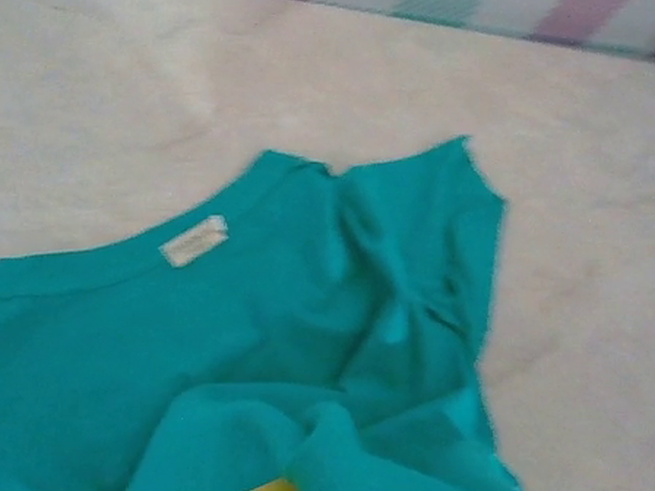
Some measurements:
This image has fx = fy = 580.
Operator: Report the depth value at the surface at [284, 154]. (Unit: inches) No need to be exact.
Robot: About 17 in.
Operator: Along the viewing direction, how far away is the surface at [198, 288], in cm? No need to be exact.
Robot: About 36 cm.
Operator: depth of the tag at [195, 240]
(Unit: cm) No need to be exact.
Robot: About 37 cm.
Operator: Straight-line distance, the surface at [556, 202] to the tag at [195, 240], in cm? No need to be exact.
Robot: About 33 cm.
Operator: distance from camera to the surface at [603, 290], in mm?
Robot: About 500 mm.
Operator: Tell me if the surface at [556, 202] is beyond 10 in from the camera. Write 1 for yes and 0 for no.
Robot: 1
